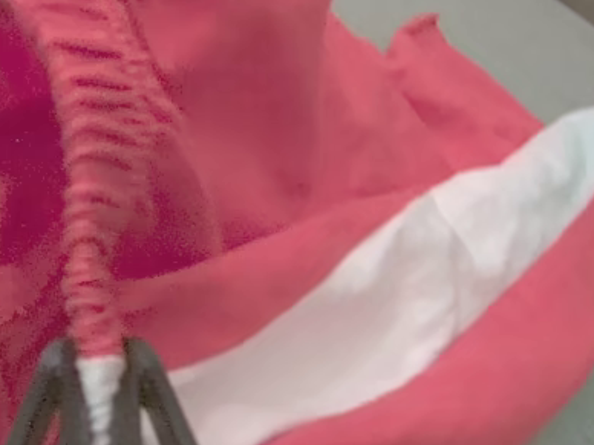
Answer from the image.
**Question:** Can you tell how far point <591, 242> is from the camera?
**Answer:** Maybe 25.5 centimetres.

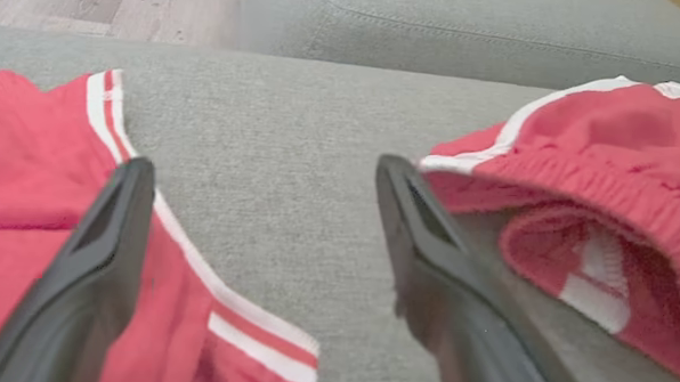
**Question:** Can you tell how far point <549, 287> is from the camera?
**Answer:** Maybe 20.3 centimetres.

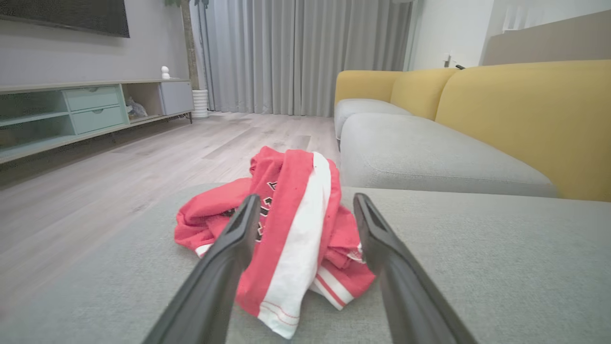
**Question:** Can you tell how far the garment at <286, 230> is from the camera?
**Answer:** Maybe 20.4 centimetres.

